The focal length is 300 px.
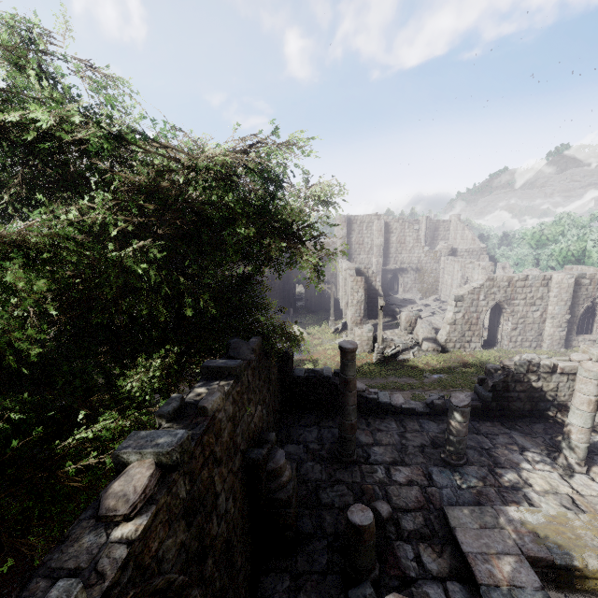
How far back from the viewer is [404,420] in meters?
11.9

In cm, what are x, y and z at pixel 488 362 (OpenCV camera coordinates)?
(1346, 449, 2127)

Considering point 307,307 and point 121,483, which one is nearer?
point 121,483

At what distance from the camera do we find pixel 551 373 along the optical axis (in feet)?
36.9

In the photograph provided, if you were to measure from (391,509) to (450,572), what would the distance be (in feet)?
5.46

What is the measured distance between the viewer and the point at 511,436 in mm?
10680

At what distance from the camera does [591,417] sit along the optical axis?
864 cm

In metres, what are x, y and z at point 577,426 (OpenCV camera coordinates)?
(8.26, 3.78, 8.86)

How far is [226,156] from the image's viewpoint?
4820mm

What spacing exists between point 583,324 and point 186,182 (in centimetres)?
3352

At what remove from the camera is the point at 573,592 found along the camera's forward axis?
20.7 feet

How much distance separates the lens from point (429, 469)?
938 cm

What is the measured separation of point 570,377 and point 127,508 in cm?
1454

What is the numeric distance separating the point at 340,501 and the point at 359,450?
2.16 metres

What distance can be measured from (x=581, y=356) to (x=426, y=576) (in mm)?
9984

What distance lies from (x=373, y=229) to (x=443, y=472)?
3577 centimetres

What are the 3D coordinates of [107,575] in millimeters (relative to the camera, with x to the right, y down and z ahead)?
(-1576, 2278, 2467)

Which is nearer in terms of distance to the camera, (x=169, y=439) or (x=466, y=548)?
(x=169, y=439)

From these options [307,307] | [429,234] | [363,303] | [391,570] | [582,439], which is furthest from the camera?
[429,234]

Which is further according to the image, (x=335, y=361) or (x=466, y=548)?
(x=335, y=361)

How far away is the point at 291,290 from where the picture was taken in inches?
1681

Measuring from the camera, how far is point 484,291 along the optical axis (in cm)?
2247

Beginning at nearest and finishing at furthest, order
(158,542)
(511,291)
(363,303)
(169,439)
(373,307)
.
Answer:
(158,542), (169,439), (511,291), (363,303), (373,307)
